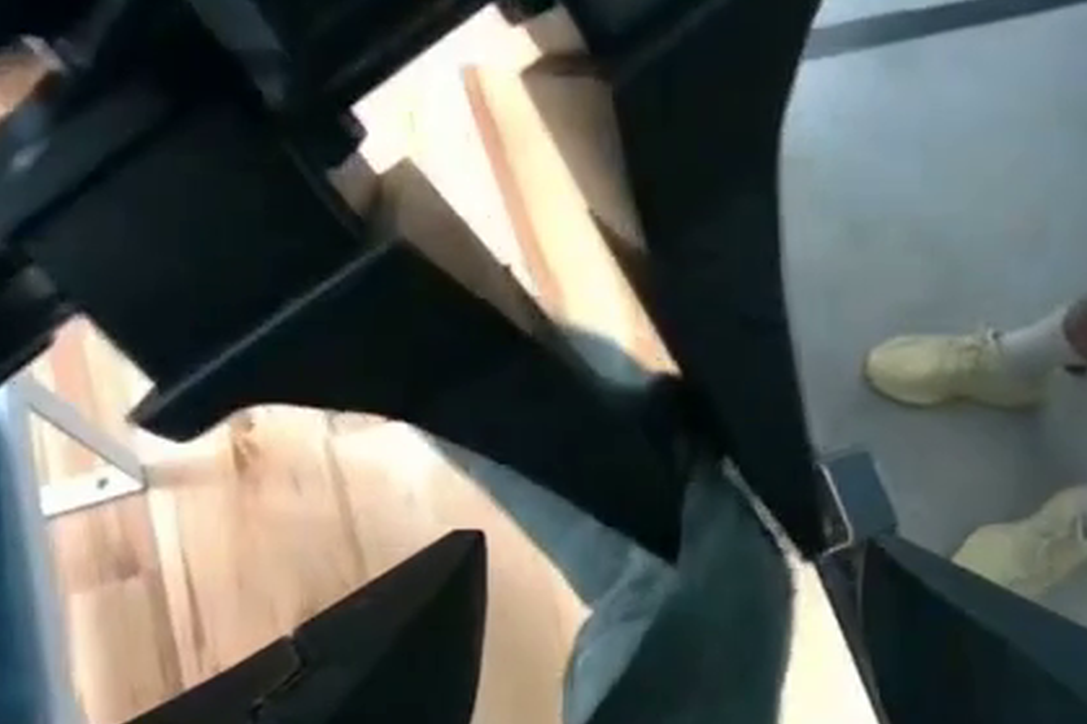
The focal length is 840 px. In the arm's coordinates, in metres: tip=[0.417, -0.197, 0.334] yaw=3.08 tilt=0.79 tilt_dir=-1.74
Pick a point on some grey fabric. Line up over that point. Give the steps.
Grey fabric: pixel (673, 694)
Where the gripper would land: (677, 587)
Offset right in the picture ≈ -0.001 m
Offset up in the picture ≈ -0.013 m
Picture right, in the arm's axes = (cos(yaw), sin(yaw)) = (cos(3.08), sin(3.08)) = (-0.998, 0.062)
Picture up, in the arm's axes = (-sin(yaw), cos(yaw)) = (-0.062, -0.998)
Move = offset right * picture right + offset up * picture up = -0.001 * (-0.998, 0.062) + (-0.013) * (-0.062, -0.998) = (0.002, 0.013) m
New position = tip + move = (0.417, -0.197) + (0.002, 0.013) = (0.419, -0.184) m
Distance to move = sqrt(0.002^2 + 0.013^2) = 0.013 m
Lined up before the move (within 0.02 m)? 0.013 < 0.02, so yes
